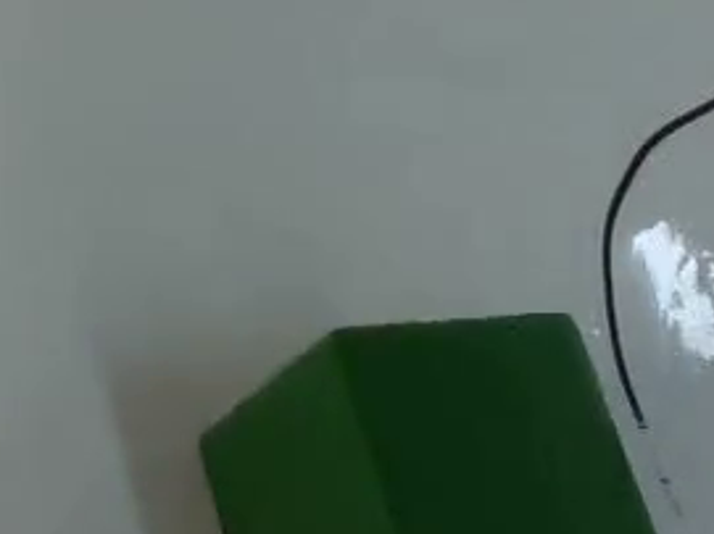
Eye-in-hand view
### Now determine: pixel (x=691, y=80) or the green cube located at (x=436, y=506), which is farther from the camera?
pixel (x=691, y=80)

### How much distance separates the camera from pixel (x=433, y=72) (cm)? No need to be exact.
36

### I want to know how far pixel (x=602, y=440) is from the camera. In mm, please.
257

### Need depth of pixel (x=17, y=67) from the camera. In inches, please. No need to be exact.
12

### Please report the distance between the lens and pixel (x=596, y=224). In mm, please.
360

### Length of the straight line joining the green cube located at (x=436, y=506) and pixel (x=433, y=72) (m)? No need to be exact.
0.14

